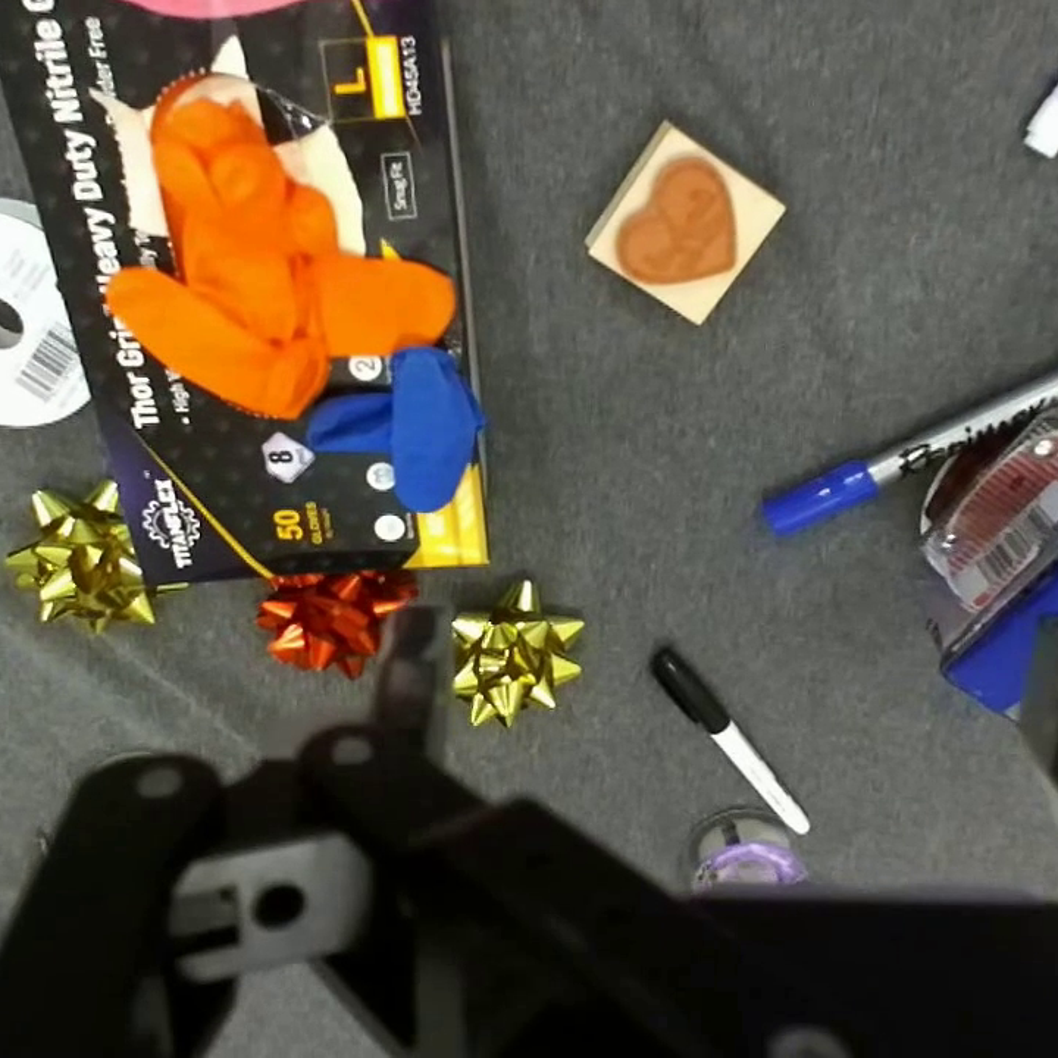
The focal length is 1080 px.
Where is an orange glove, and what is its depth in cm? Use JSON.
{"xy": [256, 279], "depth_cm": 32.5}
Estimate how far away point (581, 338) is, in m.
0.414
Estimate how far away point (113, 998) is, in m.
0.080
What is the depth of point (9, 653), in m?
0.485
